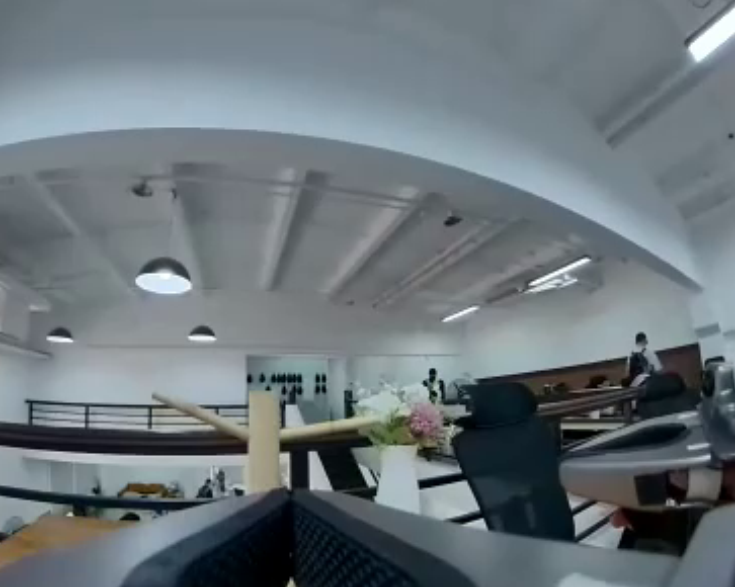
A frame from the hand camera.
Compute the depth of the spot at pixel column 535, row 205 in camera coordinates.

181cm

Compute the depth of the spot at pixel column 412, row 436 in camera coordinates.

53cm

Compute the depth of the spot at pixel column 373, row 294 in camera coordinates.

706cm

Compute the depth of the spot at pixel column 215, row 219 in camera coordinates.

391cm

